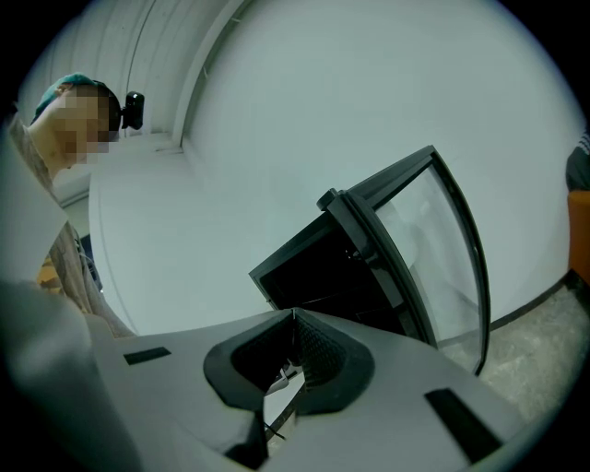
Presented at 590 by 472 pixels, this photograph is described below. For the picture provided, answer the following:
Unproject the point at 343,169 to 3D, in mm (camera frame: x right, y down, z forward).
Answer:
(200, -283, 526)

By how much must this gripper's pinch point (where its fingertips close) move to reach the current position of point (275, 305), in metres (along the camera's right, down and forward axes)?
(-0.057, 0.166, 0.312)

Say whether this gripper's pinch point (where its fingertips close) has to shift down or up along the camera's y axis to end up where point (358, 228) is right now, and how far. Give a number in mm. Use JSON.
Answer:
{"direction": "up", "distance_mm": 64}

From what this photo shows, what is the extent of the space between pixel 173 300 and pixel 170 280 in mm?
128

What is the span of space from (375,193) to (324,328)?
0.170m

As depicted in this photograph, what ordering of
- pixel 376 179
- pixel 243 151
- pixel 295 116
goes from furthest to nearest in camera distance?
1. pixel 243 151
2. pixel 295 116
3. pixel 376 179

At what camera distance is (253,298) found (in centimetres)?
93.3

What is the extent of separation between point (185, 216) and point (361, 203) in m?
1.210

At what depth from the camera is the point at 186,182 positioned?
40.73 inches

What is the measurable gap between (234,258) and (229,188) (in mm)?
511

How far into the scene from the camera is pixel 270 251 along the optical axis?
0.832 meters

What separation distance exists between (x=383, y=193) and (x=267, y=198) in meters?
0.656

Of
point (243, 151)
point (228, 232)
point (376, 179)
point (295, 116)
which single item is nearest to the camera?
point (376, 179)

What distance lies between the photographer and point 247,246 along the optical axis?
0.929 metres

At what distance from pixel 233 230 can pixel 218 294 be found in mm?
461

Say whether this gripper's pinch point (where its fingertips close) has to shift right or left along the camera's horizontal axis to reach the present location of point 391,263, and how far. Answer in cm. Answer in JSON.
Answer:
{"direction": "right", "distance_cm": 11.6}

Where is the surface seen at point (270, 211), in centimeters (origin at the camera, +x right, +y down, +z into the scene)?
(-13.7, -14.3, 76.0)

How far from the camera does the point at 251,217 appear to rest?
0.842m

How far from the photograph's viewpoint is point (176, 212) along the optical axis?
87.9 centimetres

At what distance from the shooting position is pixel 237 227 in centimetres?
93.4

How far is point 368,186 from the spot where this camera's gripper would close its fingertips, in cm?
16.3

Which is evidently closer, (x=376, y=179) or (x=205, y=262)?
(x=376, y=179)

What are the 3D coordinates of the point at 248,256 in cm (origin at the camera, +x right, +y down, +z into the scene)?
(-33.0, 13.7, 94.9)

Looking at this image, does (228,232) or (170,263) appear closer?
(170,263)

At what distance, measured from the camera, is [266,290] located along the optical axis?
418mm

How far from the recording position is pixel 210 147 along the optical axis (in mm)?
912

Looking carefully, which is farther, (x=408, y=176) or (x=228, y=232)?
(x=228, y=232)
